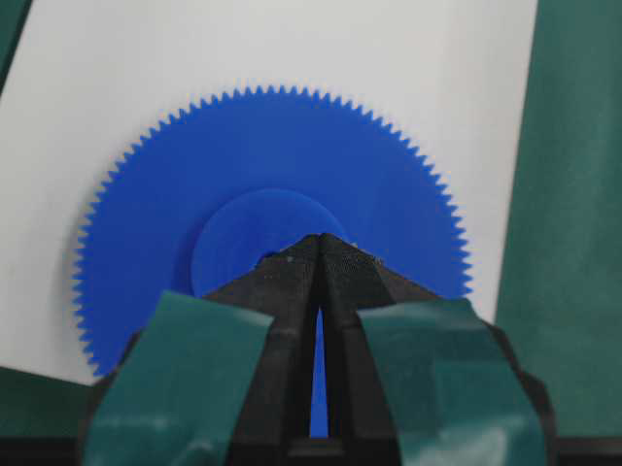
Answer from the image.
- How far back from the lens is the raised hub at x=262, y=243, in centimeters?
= 22.6
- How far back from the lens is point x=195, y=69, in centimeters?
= 26.1
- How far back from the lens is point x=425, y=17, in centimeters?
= 27.3
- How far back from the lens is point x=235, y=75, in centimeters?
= 26.1
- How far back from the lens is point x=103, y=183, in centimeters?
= 23.0
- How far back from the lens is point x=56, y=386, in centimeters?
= 23.8
